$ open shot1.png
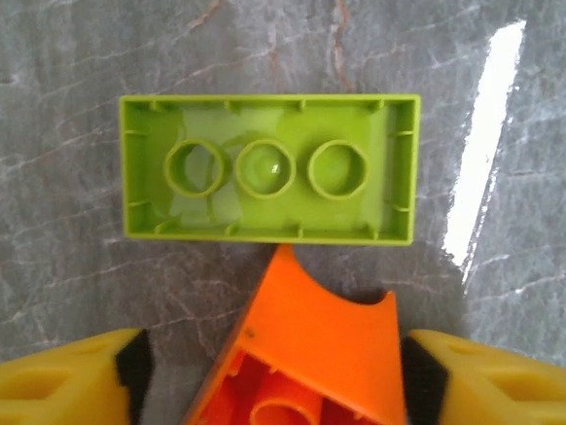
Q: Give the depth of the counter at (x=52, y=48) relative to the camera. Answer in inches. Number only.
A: 3.7
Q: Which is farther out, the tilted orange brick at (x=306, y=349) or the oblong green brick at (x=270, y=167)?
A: oblong green brick
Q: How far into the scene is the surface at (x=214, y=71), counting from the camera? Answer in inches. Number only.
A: 3.6
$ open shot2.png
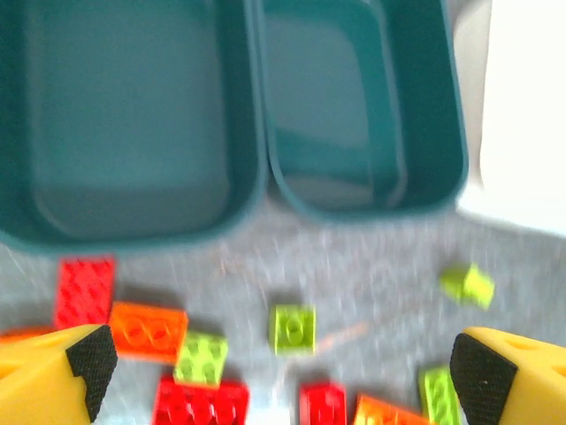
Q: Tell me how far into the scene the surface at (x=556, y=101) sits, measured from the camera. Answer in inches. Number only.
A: 15.1
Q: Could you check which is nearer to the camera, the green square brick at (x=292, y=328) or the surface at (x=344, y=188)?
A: green square brick at (x=292, y=328)
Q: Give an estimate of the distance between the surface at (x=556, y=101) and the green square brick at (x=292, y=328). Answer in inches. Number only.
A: 15.1
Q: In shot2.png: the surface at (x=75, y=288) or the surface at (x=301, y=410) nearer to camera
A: surface at (x=75, y=288)
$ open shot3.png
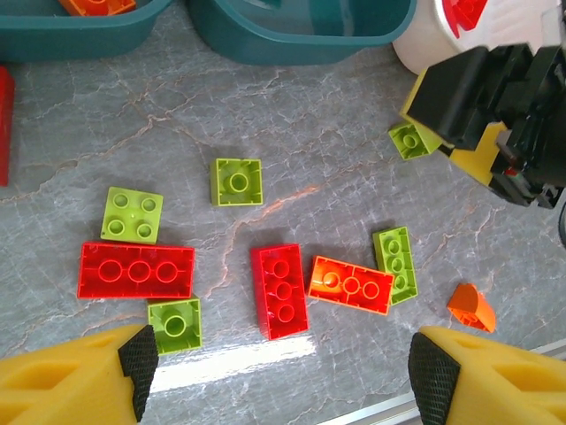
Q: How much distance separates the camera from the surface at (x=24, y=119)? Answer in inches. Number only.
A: 8.0
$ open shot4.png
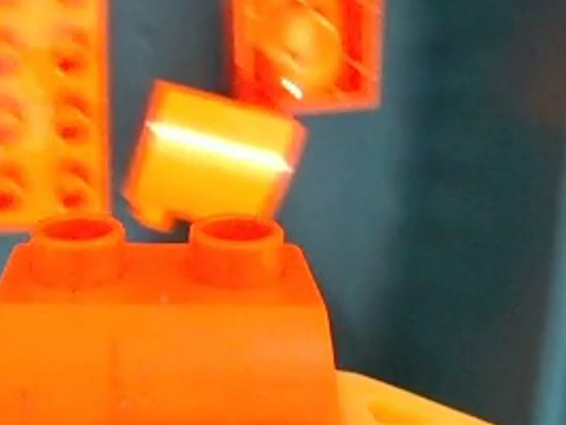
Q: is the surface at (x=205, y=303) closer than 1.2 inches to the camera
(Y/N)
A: N
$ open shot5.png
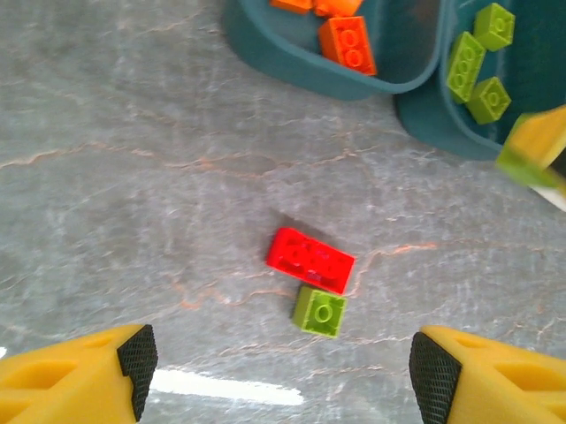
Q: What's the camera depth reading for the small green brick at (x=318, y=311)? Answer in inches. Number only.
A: 10.7
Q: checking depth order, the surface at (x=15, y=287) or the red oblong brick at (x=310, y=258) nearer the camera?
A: surface at (x=15, y=287)
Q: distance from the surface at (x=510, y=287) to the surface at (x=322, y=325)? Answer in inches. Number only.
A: 10.0
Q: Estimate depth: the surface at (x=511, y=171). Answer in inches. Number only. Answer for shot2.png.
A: 14.2
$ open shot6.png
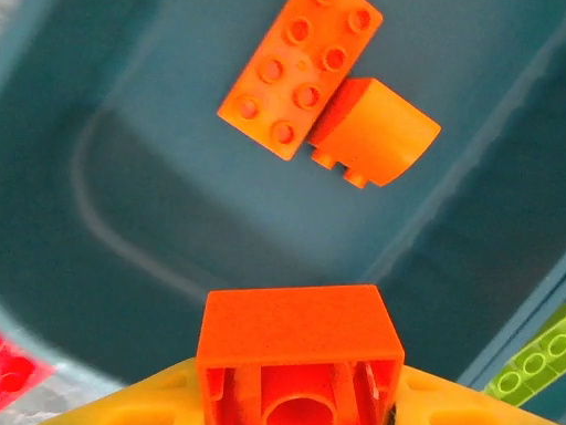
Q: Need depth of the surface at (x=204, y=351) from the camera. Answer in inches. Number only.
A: 2.6
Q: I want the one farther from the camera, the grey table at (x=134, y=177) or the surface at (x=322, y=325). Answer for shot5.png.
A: surface at (x=322, y=325)
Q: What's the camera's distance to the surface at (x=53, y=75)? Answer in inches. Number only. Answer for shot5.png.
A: 8.5
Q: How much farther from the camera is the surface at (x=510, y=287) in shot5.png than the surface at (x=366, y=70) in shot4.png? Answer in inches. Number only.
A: 7.5
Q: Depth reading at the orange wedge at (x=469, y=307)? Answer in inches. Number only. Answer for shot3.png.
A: 12.8
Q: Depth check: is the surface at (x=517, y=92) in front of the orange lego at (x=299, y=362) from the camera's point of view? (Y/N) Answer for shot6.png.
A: N
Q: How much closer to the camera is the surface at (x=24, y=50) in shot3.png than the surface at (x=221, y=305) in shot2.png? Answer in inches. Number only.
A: 3.5
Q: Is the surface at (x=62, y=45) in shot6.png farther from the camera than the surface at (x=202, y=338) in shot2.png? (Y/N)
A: N
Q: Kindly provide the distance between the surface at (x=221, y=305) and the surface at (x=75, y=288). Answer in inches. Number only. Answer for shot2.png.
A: 4.0
